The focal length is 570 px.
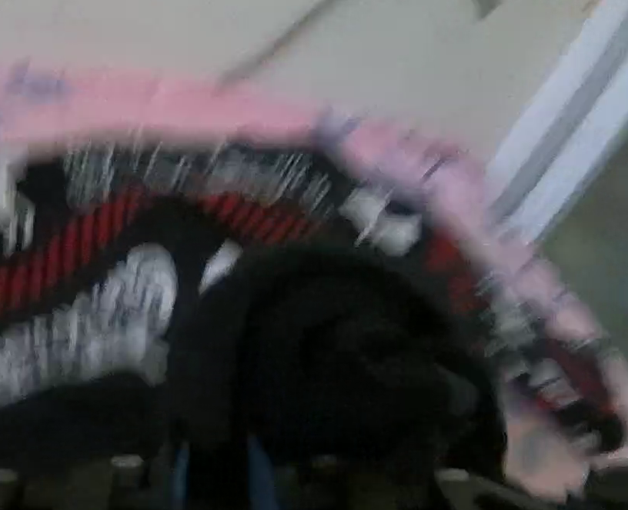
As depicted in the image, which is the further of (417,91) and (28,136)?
(417,91)

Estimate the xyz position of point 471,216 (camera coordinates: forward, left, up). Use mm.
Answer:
(584, -166, 41)

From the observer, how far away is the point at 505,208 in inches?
28.17

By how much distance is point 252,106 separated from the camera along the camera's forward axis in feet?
1.65

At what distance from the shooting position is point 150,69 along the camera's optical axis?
44.0cm

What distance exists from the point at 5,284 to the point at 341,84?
0.39m

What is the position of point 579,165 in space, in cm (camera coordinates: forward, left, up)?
(62.6, -32.0, 11.0)

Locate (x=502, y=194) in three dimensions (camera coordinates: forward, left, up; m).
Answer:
(0.716, -0.248, 0.081)

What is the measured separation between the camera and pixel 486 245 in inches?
21.45

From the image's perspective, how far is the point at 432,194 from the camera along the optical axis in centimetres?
57.9

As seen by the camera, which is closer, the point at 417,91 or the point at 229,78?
the point at 229,78

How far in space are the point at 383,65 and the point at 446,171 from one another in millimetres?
149

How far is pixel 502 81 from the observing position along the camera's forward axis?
2.034 ft

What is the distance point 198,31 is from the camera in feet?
1.43

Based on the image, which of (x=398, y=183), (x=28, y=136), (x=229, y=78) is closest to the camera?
(x=28, y=136)

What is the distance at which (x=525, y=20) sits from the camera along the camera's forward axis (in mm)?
567

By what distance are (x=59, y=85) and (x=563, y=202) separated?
0.56 meters

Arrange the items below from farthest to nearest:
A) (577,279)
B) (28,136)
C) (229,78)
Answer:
(577,279) → (229,78) → (28,136)

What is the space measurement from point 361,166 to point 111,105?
0.24 metres

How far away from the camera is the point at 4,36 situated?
1.184ft

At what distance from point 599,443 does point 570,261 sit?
0.33m

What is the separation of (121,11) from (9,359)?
11.77 inches

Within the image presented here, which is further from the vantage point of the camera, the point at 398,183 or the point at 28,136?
the point at 398,183
